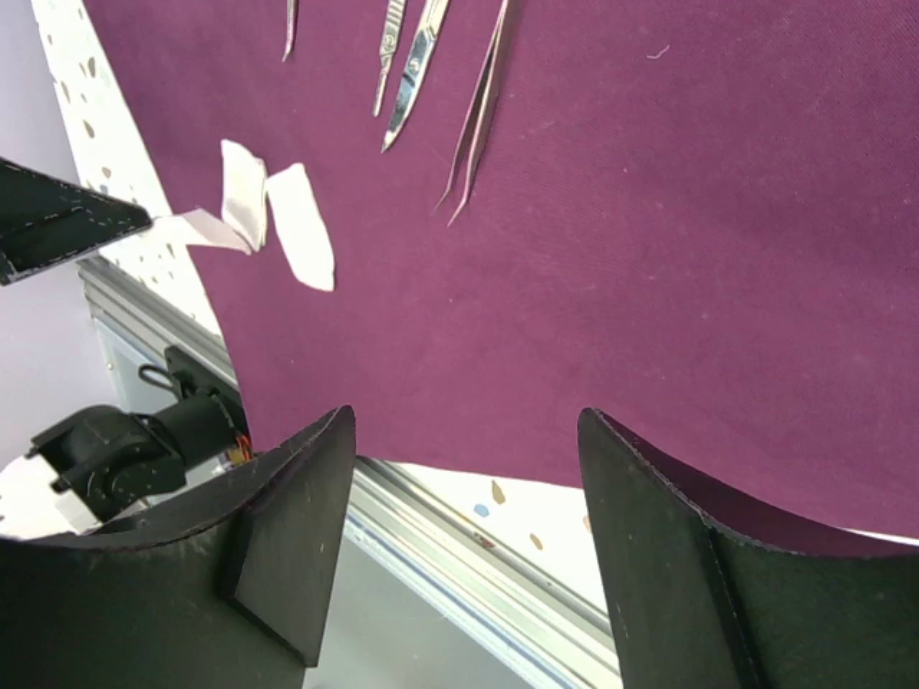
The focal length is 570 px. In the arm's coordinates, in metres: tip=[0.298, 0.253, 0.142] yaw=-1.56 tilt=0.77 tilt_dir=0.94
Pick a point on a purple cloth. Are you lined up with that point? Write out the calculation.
Purple cloth: at (681, 254)
Where the gripper would land if lowered vertically: (652, 291)
Error right in the picture ≈ 0.009 m
Error up in the picture ≈ 0.019 m
Picture right, in the arm's axes = (cos(yaw), sin(yaw)) = (cos(-1.56), sin(-1.56)) = (0.011, -1.000)
Picture up, in the arm's axes = (-sin(yaw), cos(yaw)) = (1.000, 0.011)
Move = error right * picture right + error up * picture up = 0.009 * (0.011, -1.000) + 0.019 * (1.000, 0.011) = (0.019, -0.009) m
Target = tip + move = (0.298, 0.253) + (0.019, -0.009) = (0.317, 0.244) m
Length of the move = sqrt(0.019^2 + (-0.009)^2) = 0.021 m
Lined up (within 0.02 m)? 0.021 >= 0.02, so no
